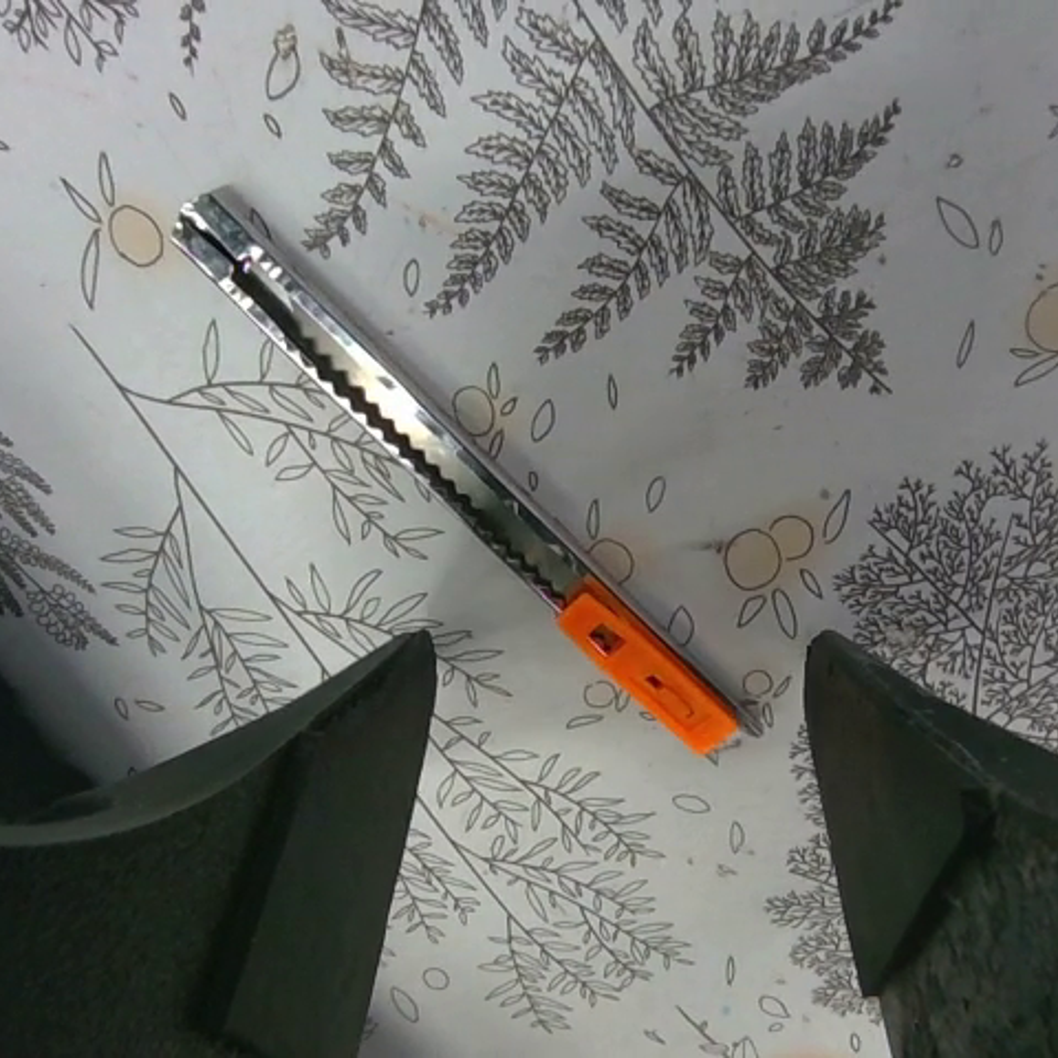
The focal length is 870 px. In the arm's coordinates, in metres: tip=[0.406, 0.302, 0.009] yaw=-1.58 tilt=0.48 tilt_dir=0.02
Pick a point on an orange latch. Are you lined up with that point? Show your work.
Orange latch: pixel (624, 649)
Spot straight below the gripper: (616, 646)
Offset right in the image ≈ 0.001 m
Offset up in the image ≈ 0.001 m
Image right, in the arm's axes = (cos(yaw), sin(yaw)) = (cos(-1.58), sin(-1.58)) = (-0.009, -1.000)
Image up, in the arm's axes = (-sin(yaw), cos(yaw)) = (1.000, -0.009)
Move = offset right × image right + offset up × image up = 0.001 × (-0.009, -1.000) + 0.001 × (1.000, -0.009) = (0.001, -0.001) m
Target = tip + move = (0.406, 0.302) + (0.001, -0.001) = (0.407, 0.301) m
Distance to move = √(0.001² + (-0.001)²) = 0.001 m
Lined up (within 0.02 m)? 0.001 < 0.02, so yes
